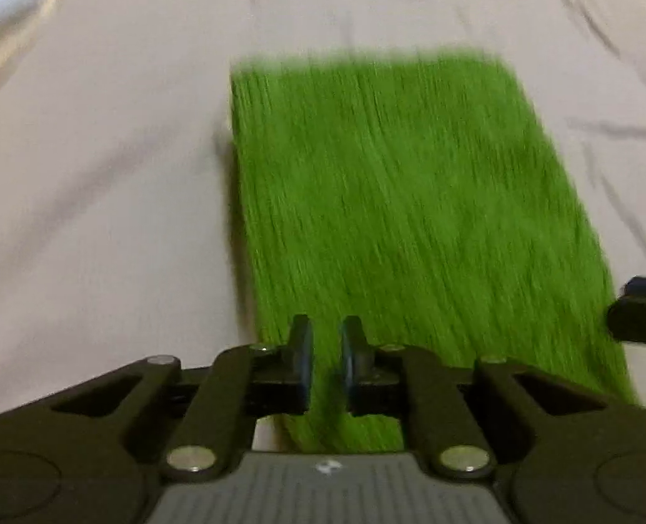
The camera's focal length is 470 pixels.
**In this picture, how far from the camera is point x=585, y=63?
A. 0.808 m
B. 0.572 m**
B

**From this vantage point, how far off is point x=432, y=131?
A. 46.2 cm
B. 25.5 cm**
B

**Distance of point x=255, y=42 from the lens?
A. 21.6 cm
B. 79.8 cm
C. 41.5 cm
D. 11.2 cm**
C

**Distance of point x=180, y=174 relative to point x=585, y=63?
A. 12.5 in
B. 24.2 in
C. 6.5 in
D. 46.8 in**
B

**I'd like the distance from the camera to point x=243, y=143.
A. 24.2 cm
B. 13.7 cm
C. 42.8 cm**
A

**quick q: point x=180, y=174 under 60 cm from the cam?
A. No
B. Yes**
B

